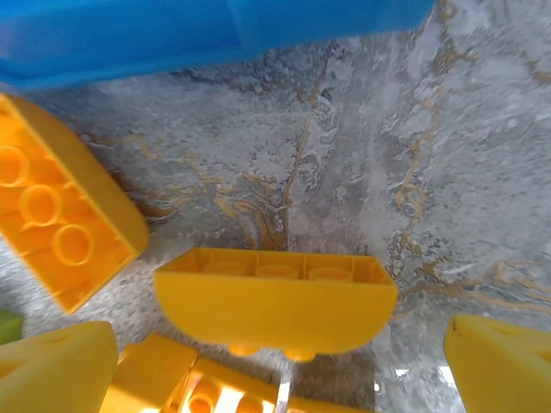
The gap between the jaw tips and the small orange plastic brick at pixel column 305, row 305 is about 0.016 m.
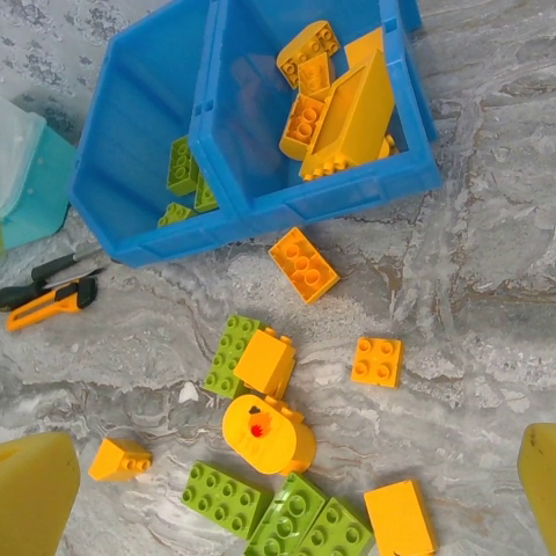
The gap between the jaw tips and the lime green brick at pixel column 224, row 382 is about 0.266 m.
